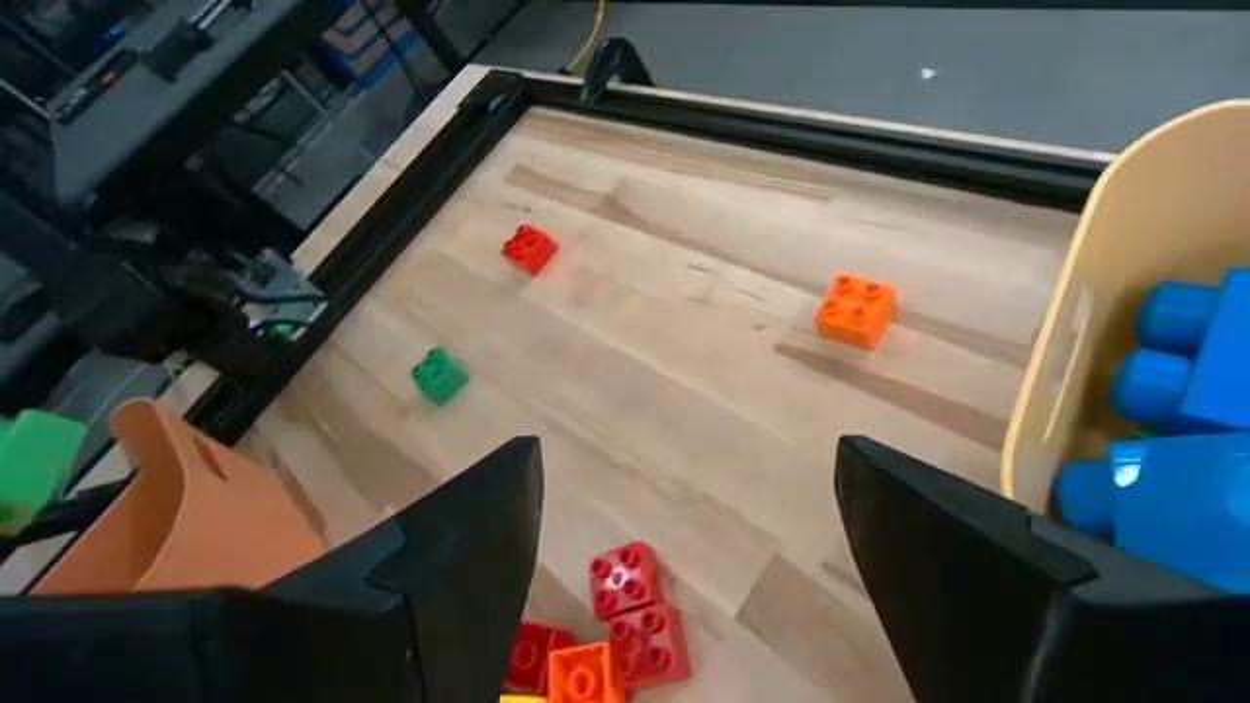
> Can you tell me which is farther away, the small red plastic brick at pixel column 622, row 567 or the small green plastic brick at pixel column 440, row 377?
The small green plastic brick is the more distant one.
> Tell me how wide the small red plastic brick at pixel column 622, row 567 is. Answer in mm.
Best guess: 34mm.
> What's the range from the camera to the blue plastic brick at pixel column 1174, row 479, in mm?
It's 198mm away.
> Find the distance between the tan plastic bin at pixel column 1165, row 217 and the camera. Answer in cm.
22.6cm or so.
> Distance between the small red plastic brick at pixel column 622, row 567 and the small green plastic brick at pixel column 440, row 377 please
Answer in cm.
Around 21.8cm.
